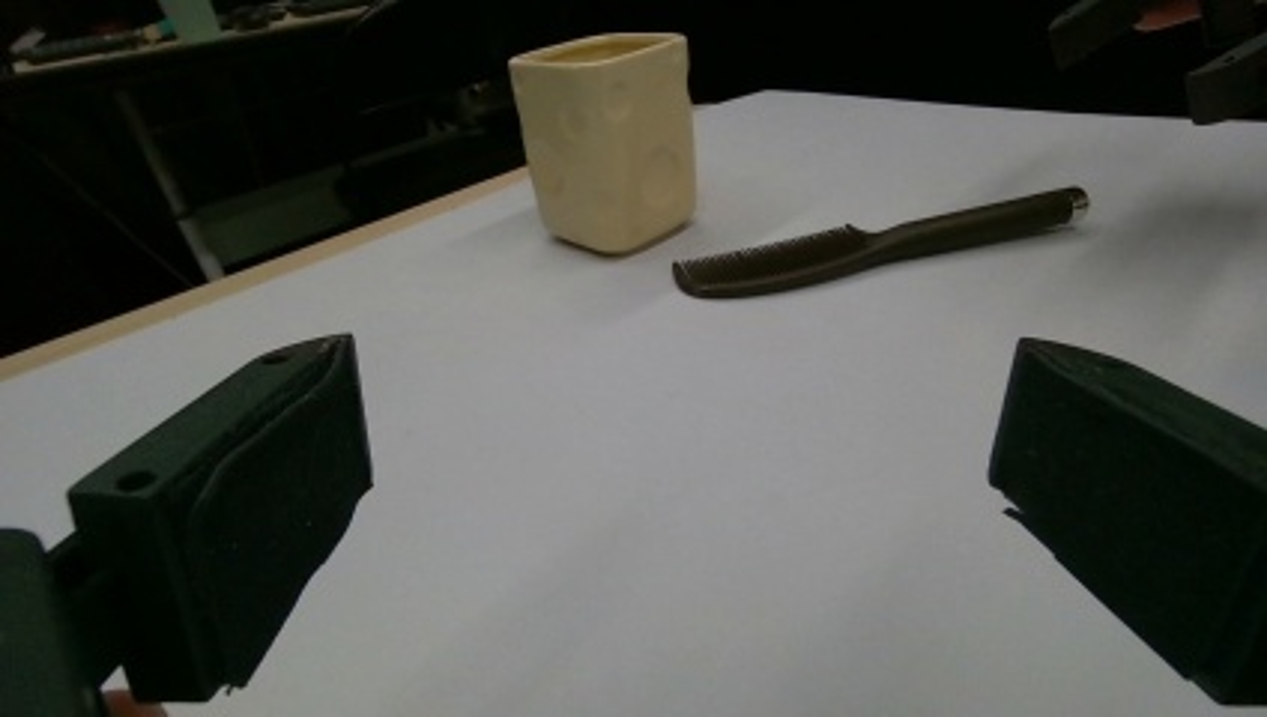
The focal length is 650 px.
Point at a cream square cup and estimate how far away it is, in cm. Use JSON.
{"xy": [599, 85], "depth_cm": 33.2}
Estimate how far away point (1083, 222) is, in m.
0.366
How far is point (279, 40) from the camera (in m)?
0.964
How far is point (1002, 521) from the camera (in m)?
0.200
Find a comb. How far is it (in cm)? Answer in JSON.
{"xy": [808, 261], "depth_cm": 33.9}
